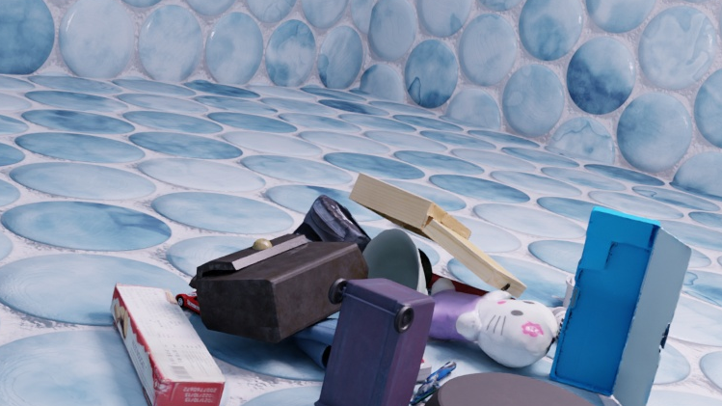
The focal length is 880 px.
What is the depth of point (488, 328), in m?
1.200
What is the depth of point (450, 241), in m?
1.326
